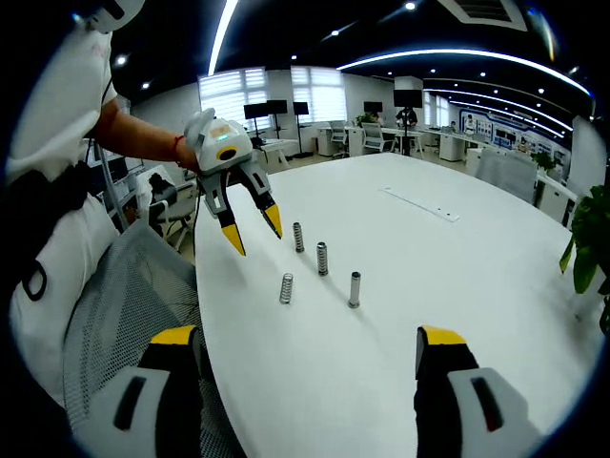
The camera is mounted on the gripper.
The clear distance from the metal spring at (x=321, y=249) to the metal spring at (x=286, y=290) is 4 cm.
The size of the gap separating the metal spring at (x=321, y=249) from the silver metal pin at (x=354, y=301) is 7 cm.
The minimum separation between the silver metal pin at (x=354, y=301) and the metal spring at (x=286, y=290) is 8 cm.
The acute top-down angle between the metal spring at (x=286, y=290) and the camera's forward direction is 5 degrees.
